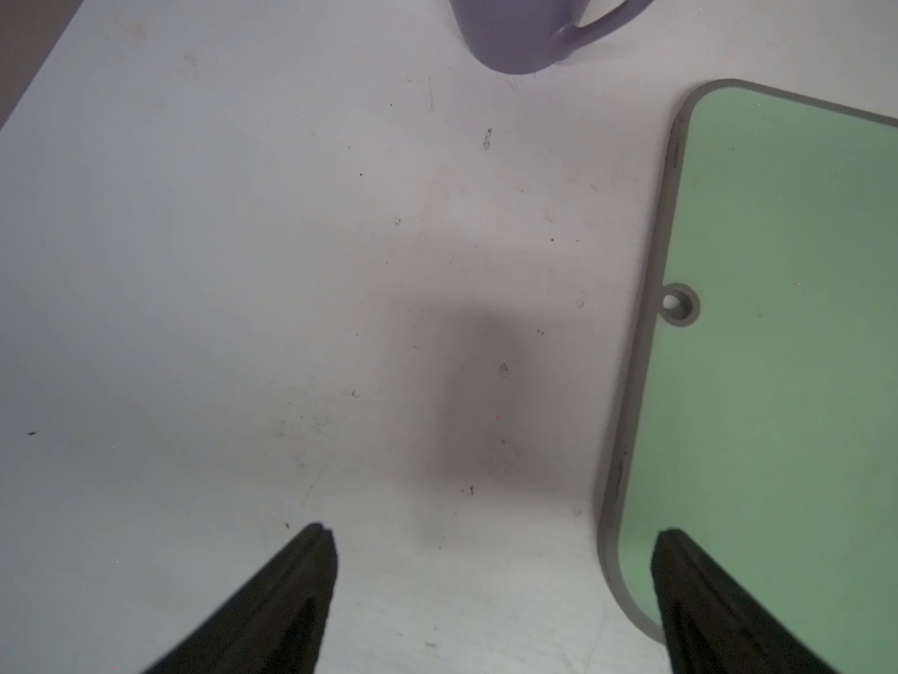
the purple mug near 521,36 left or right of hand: right
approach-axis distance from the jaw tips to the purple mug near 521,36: 6.0 inches
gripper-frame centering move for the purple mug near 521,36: 0.4 inches to the right; 4.9 inches up
